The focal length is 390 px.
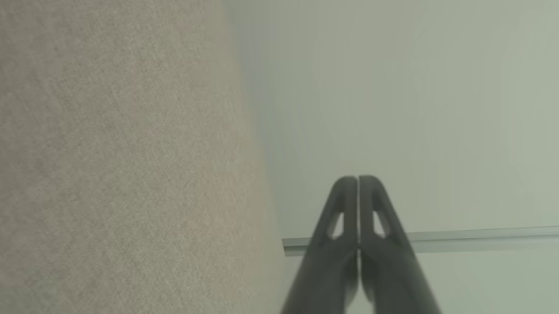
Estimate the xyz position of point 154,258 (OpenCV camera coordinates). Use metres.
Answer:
(-0.075, 0.062, 0.258)

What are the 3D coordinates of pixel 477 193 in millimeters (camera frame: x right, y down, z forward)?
(379, 71, 688)

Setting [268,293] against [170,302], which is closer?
[170,302]

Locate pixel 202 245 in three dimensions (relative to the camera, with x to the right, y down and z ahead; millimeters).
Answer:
(-59, 71, 329)

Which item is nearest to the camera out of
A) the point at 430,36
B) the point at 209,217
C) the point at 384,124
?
the point at 209,217

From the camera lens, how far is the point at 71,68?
0.204 m

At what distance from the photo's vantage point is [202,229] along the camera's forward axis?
332 millimetres

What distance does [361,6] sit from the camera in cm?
57.0

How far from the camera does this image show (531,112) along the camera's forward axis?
0.582 m

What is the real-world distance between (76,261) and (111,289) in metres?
0.029

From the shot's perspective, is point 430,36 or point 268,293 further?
point 430,36

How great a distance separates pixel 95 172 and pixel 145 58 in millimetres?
85

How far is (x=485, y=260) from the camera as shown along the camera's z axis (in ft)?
2.469

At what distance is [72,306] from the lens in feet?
0.648

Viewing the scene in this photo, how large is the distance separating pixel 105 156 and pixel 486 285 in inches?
32.21

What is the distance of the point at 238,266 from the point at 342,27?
38.9 centimetres

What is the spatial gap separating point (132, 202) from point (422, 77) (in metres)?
0.502

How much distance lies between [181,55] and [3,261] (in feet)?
0.629

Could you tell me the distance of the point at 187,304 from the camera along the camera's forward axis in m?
0.296

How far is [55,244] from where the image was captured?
19.0cm

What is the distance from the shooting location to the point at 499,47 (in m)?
0.547

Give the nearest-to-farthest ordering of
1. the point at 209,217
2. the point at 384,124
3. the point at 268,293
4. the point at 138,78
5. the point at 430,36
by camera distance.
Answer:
the point at 138,78 → the point at 209,217 → the point at 268,293 → the point at 430,36 → the point at 384,124

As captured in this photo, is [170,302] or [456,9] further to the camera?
[456,9]
